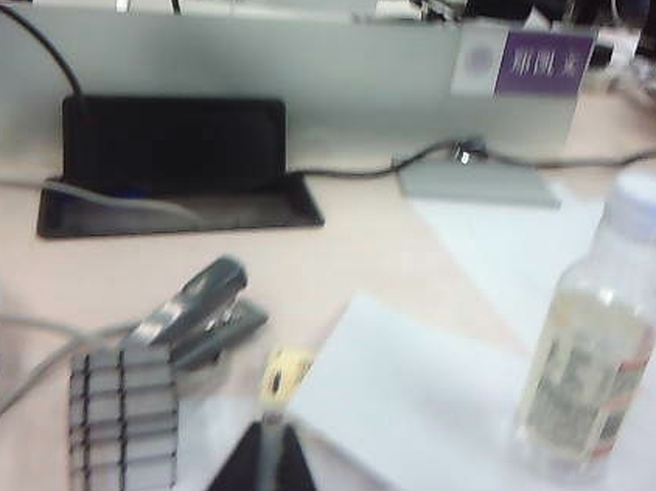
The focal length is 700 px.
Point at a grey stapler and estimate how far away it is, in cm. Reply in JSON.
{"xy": [204, 319], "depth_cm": 49.5}
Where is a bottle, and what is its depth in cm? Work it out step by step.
Location: (603, 322)
Opposite edges: (552, 476), (652, 175)
Span in the image = √((652 − 552)² + (476 − 175)²) = 317 px
Actual span ≈ 20.4 cm
Distance = focal length × actual span / span in the image = 700 × 20.4 / 317 = 45.0 cm
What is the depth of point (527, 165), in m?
0.881
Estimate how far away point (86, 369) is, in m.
0.419
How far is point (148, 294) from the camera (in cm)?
57.1
